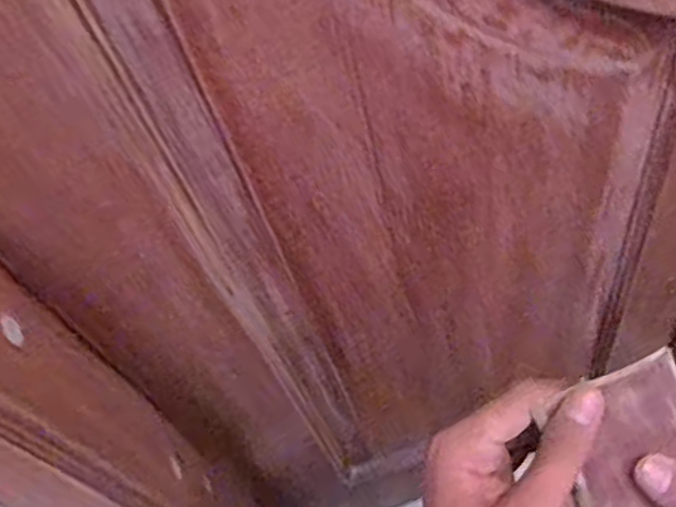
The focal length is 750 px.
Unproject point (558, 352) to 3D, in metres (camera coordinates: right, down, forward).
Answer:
(0.224, 0.101, 0.734)

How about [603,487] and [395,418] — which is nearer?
[603,487]

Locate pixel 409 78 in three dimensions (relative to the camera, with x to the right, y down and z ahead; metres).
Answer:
(0.038, -0.089, 0.386)

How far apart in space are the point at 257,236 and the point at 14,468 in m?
0.175

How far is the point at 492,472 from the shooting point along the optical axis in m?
0.348

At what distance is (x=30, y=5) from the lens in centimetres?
30.5

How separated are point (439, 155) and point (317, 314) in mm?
168

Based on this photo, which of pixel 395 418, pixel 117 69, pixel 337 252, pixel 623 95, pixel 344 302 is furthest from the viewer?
pixel 395 418

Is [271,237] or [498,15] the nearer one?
[498,15]

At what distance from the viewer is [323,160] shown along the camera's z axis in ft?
1.376

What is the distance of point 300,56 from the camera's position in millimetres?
362

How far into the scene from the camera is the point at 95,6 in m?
0.321

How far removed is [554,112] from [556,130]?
0.058 feet

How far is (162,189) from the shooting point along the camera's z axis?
39.7 cm

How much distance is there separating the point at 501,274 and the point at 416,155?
0.171 m

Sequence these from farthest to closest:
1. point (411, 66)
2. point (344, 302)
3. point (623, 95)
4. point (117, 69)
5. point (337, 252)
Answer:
point (344, 302) > point (337, 252) > point (623, 95) > point (411, 66) > point (117, 69)

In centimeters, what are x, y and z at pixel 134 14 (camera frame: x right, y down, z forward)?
(-8.2, -9.9, 33.1)

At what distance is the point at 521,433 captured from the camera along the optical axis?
1.145 feet

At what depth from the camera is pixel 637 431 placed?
0.343m

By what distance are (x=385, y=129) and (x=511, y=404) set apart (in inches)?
6.41

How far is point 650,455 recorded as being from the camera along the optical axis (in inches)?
13.52

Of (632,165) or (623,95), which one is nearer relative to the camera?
(623,95)

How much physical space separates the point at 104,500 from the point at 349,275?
205 millimetres
